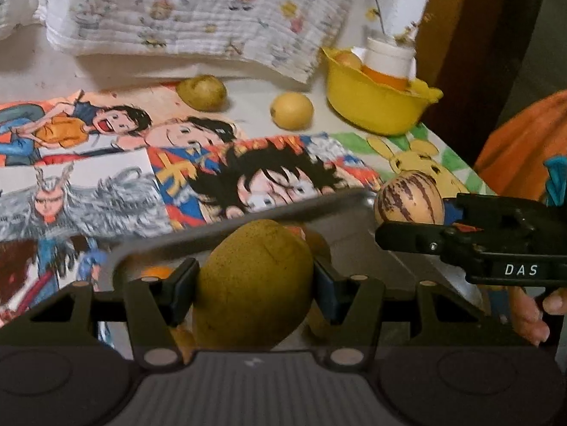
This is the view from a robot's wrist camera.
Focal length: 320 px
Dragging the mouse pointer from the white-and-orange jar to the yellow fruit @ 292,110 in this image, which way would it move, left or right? left
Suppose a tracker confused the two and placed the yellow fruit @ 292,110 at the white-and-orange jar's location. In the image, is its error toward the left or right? right
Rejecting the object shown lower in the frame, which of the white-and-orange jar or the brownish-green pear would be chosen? the white-and-orange jar
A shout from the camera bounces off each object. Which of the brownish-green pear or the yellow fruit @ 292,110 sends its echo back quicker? the brownish-green pear
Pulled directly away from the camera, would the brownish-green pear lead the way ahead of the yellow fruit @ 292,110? no
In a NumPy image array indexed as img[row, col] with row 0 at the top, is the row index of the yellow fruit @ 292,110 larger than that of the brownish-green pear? no
